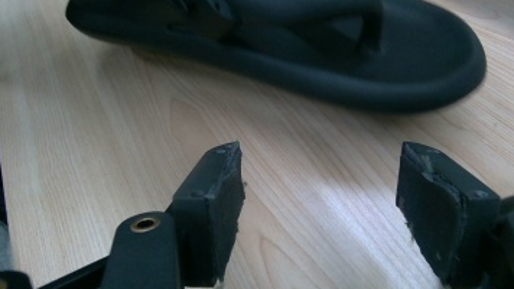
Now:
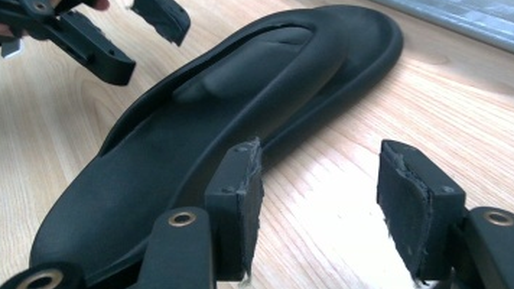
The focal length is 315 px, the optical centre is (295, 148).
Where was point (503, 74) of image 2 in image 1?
out of view
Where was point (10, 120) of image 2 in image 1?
[46, 46]
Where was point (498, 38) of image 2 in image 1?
out of view
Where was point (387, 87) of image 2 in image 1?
hidden
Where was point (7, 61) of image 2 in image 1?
out of view
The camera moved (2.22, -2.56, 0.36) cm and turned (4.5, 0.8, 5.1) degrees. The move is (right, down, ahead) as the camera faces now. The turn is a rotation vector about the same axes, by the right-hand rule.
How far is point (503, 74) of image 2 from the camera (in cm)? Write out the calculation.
In image 1: out of view, so can't triangulate
Depth ≈ 21.3 cm
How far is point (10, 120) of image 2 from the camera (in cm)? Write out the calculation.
In image 1: (46, 46)
Lens distortion: small
Without the rotation = (46, 46) rotated by (-4.5, -0.8, -5.1) degrees = (37, 94)
Shift in x = 37 - 10 = 27 px
Pixels from centre = 37 - 295 = -258 px
Depth = (focal length × move right - pixels from centre × move ahead) / shift = (315 × 2.22 - (-258) × 0.36) / 27 = (699.3 - (-92.88)) / 27 = 792.18 / 27 = 29.3 cm
